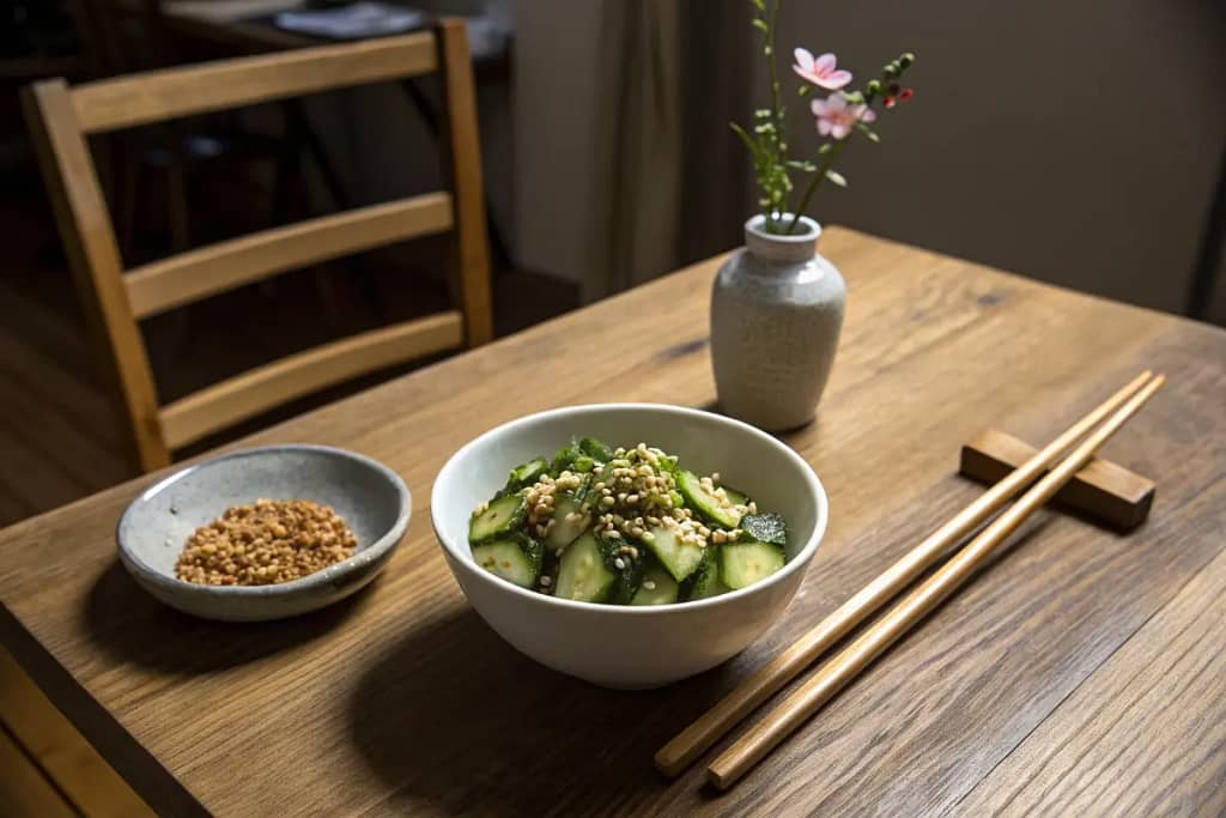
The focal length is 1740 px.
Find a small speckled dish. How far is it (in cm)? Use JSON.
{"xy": [250, 483], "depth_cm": 64.2}
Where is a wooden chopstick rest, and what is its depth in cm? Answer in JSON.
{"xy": [1079, 496], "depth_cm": 64.6}
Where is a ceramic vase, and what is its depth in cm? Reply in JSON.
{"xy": [775, 325], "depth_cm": 67.2}
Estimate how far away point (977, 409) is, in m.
0.71
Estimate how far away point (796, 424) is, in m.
0.70
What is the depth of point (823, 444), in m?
0.69
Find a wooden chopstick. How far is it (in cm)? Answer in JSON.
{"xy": [869, 599], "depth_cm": 57.7}
